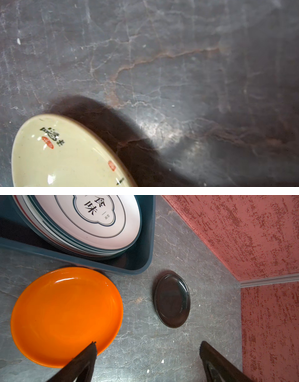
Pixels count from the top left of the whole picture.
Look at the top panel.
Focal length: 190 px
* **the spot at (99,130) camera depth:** 13 centimeters
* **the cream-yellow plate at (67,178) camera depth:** 15 centimeters
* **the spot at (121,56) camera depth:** 11 centimeters
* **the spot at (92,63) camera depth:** 12 centimeters
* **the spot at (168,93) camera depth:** 10 centimeters
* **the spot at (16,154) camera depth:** 16 centimeters
